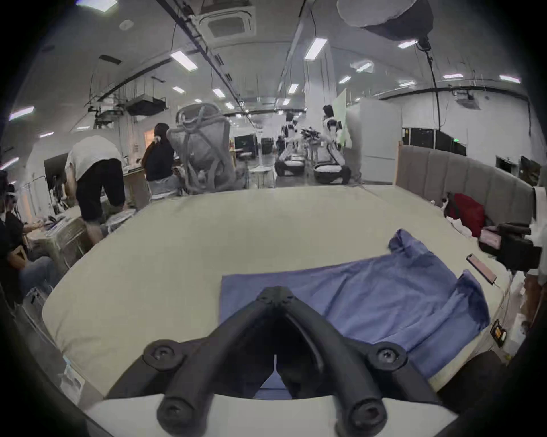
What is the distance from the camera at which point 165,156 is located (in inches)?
49.95

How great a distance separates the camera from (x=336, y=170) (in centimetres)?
273.6

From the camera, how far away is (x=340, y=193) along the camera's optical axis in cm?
91.1

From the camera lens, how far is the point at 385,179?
2.81m

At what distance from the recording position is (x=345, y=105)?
2786mm

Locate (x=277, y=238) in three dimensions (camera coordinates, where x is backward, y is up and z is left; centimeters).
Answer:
(-51.9, -6.3, -1.2)

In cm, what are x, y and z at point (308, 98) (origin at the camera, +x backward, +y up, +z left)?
(-460.2, 422.0, -122.8)

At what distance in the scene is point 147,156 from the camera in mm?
1188

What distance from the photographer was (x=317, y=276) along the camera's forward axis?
352mm

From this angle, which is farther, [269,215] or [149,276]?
[269,215]

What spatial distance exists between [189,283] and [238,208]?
18.69 inches

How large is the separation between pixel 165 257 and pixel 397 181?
1540 mm

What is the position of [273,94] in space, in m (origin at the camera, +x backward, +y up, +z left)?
(-5.979, 5.643, 0.040)

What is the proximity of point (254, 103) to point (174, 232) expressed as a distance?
25.453 ft

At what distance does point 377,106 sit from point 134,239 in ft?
12.40

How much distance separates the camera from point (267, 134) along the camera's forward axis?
6.64 meters

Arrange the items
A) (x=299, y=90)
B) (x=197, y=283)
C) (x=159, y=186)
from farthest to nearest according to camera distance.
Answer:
(x=299, y=90) > (x=159, y=186) > (x=197, y=283)

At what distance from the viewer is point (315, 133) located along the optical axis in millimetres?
2523

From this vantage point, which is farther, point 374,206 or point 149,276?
point 374,206

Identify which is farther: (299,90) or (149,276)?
(299,90)

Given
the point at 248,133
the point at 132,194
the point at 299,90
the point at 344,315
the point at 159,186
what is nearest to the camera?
the point at 344,315

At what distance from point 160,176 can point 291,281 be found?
1568mm

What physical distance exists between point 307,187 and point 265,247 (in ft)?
2.28
